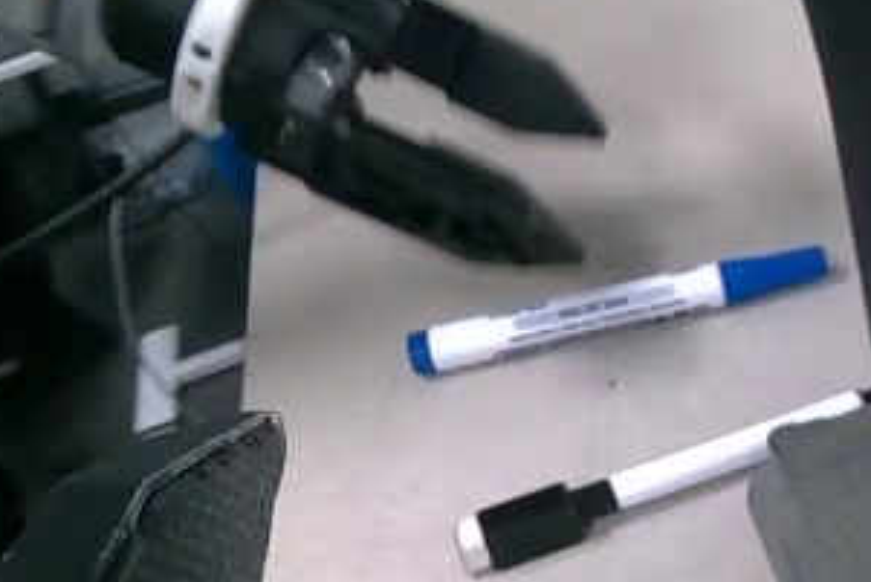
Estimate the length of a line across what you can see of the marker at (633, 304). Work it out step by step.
Actual span ~ 12.7 cm
Endpoints: (408, 356), (825, 260)
Apparent span = sqrt((825 - 408)**2 + (356 - 260)**2) = 428 px
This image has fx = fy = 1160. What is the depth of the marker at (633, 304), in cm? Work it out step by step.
Distance = focal length * actual span / apparent span = 1160 * 12.7 / 428 = 34.4 cm
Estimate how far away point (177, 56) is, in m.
0.31
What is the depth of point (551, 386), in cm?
33.4
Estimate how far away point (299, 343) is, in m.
0.39
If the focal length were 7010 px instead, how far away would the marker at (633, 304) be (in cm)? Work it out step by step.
Distance = focal length * actual span / apparent span = 7010 * 12.7 / 428 = 208.0 cm
